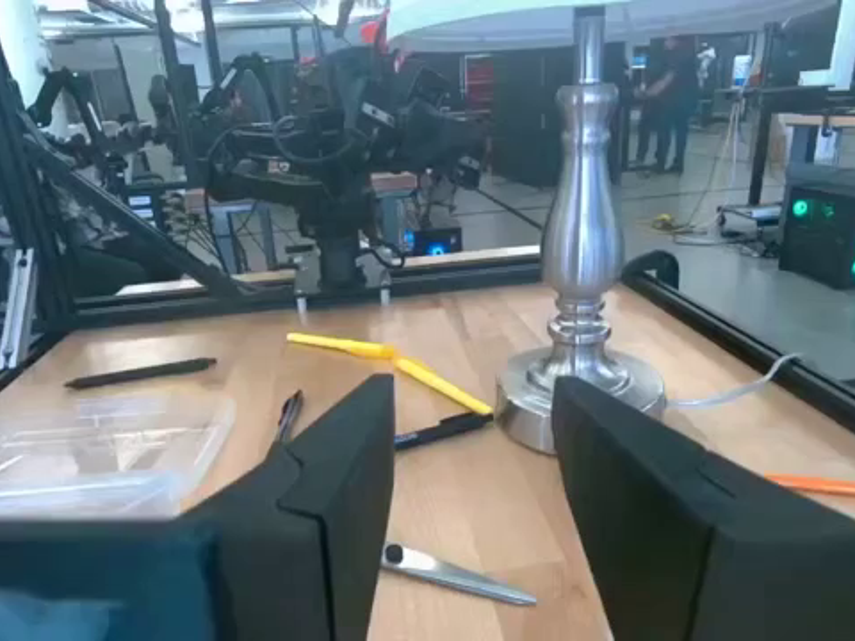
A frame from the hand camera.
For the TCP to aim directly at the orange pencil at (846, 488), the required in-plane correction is 25 cm right and 16 cm down.
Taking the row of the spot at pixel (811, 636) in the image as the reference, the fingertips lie above it.
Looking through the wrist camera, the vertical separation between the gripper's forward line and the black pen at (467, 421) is 17 cm down.
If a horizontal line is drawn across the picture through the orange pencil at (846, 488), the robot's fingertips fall above it.
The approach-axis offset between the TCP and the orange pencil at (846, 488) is 20 cm.
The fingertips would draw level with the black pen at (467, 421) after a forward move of 30 cm.
